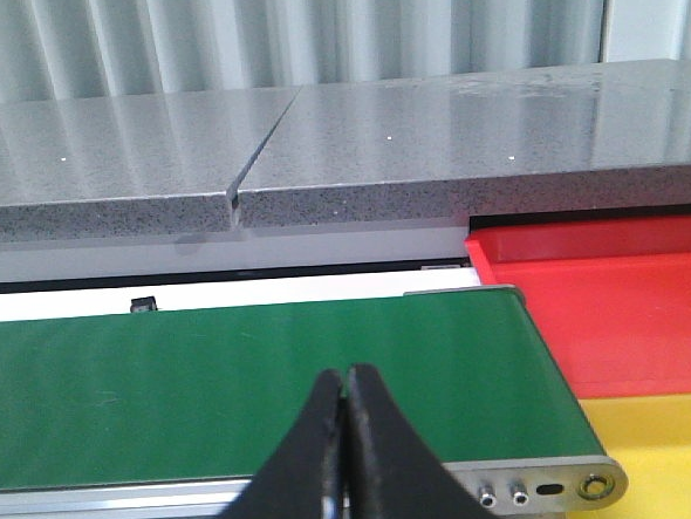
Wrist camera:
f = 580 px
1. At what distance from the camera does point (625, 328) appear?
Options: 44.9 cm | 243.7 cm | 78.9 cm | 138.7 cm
44.9 cm
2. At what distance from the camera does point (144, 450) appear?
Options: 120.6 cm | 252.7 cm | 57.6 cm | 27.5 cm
27.5 cm
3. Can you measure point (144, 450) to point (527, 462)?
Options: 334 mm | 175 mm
175 mm
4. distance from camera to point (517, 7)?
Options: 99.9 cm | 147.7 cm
99.9 cm
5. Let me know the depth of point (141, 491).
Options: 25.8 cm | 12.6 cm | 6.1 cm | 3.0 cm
25.8 cm
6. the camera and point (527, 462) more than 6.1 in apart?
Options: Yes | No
Yes
